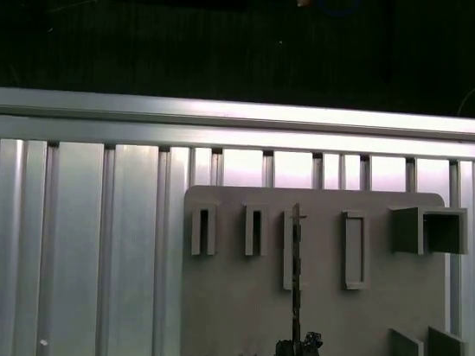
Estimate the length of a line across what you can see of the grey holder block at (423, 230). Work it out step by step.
True size ≈ 5.1 cm
Opposite edges: (392, 230), (466, 230)
Apparent size = 466 - 392 = 74 px
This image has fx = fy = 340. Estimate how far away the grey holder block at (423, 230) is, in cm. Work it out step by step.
Depth = focal length * true size / apparent size = 340 * 5.1 / 74 = 23.4 cm
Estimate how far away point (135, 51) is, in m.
1.04
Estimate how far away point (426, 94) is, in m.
1.17
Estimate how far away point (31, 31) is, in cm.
100.8
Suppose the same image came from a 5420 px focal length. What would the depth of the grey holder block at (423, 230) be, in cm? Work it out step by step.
Depth = focal length * true size / apparent size = 5420 * 5.1 / 74 = 373.5 cm
